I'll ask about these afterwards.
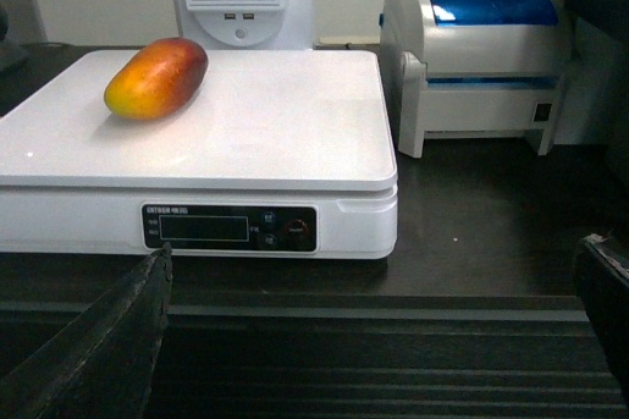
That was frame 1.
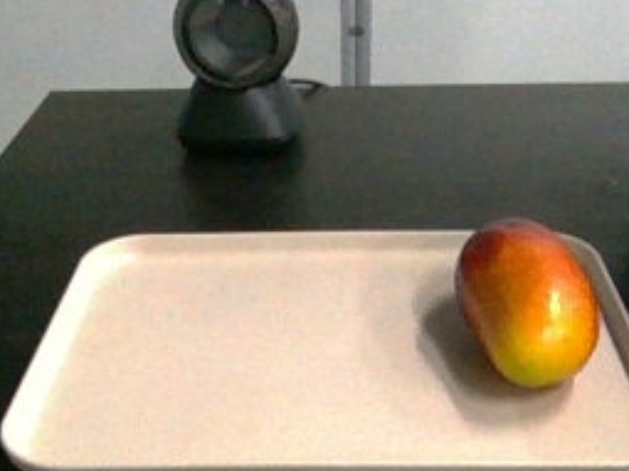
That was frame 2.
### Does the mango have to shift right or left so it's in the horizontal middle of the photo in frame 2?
Left.

